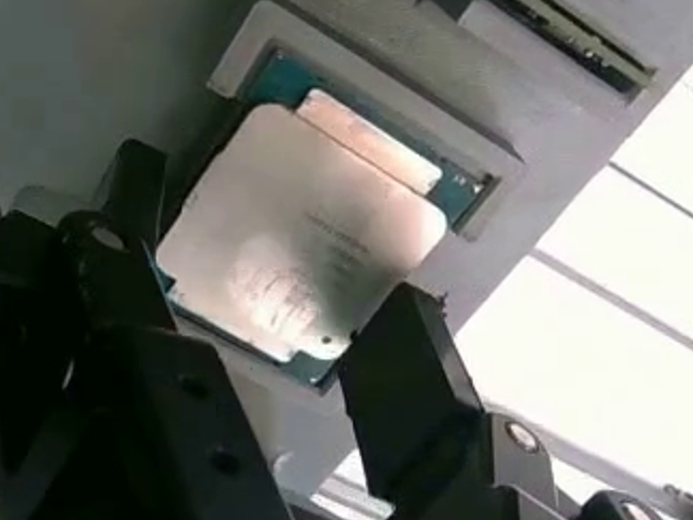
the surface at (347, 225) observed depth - 0.155 metres
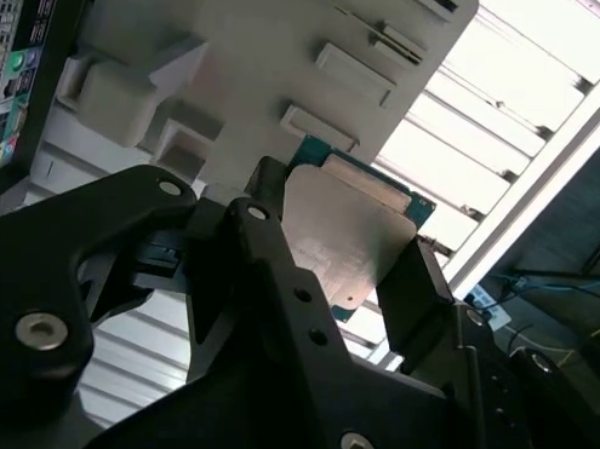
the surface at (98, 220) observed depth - 0.087 metres
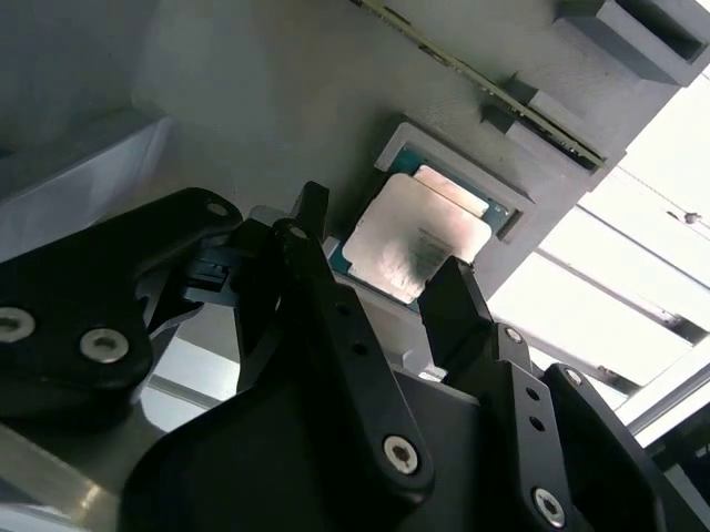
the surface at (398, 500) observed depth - 0.056 metres
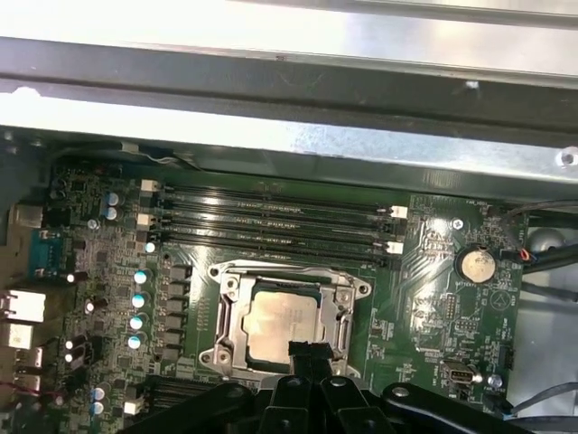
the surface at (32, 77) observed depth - 0.077 metres
